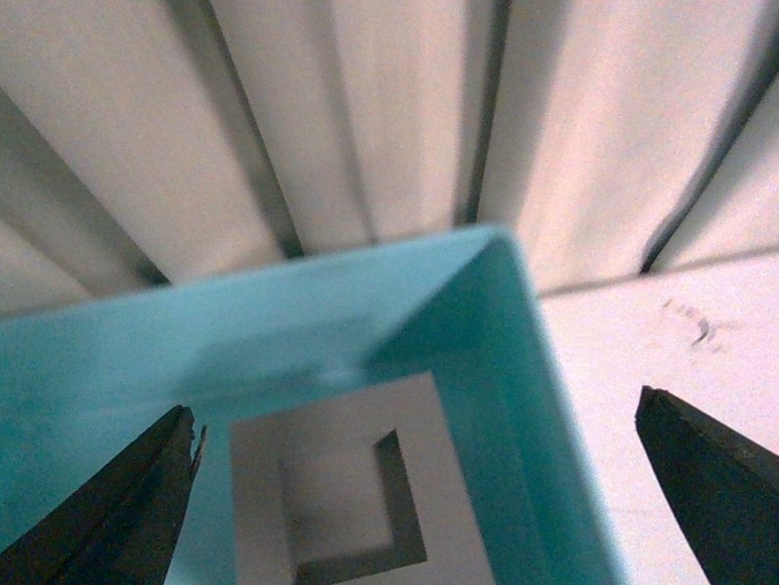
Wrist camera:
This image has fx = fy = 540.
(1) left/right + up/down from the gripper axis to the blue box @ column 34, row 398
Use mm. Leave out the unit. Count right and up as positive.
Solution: [-202, -151]
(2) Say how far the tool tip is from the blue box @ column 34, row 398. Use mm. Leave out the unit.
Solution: 305
